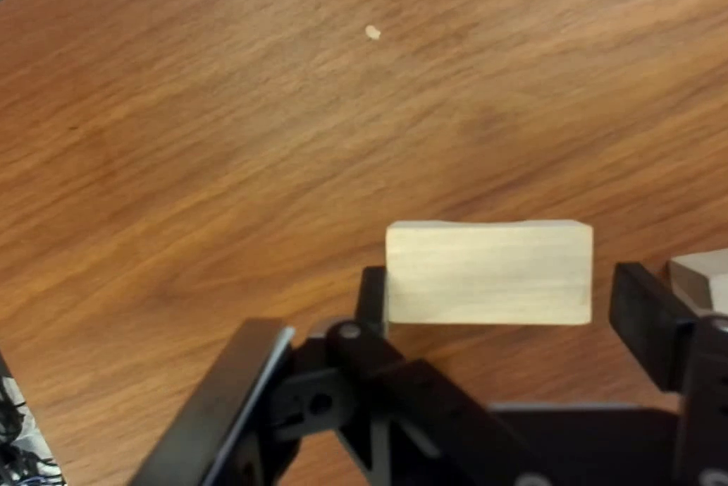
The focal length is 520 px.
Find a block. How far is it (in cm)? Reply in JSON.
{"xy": [475, 273], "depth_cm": 14.7}
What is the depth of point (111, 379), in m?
0.209
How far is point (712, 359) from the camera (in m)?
0.101
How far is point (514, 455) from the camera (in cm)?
7.4
